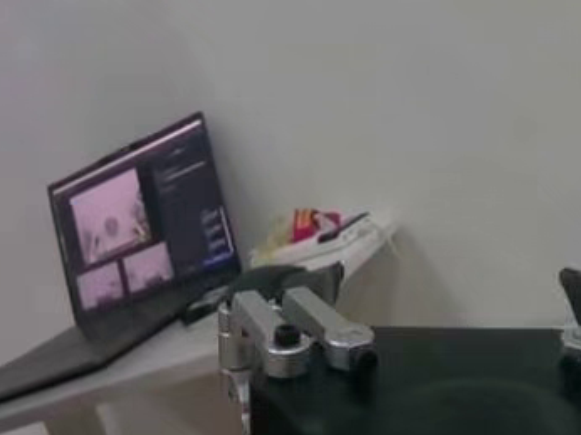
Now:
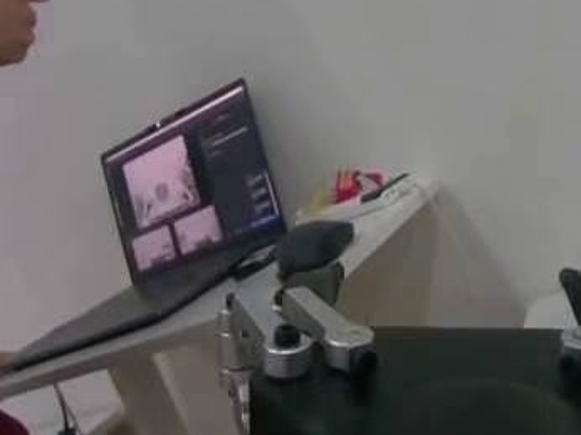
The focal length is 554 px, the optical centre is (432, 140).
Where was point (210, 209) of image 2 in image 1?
[162, 245]
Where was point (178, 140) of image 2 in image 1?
[131, 173]
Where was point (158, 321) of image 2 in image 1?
[102, 368]
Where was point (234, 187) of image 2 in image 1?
[188, 223]
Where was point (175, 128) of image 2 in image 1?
[128, 161]
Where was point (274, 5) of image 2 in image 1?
[235, 40]
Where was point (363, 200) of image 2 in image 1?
[320, 240]
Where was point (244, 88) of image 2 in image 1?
[201, 121]
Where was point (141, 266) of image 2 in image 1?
[86, 304]
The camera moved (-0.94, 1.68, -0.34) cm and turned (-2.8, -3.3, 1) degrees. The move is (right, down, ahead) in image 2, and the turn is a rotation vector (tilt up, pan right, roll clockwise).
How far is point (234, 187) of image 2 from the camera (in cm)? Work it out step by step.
In image 1: (188, 223)
Lens distortion: small
Corrected for the turn = (188, 223) rotated by (2.8, 3.3, -1) degrees = (228, 198)
Parallax in y = 198 - 187 = 11 px
Pixels from centre = 198 - 140 = 58 px
Depth = (focal length · move down - pixels from centre · move ahead) / parallax = (554 · 1.68 - 58 · (-0.34)) / 11 = (930.72 - (-19.72)) / 11 = 950.44 / 11 = 86.4 cm
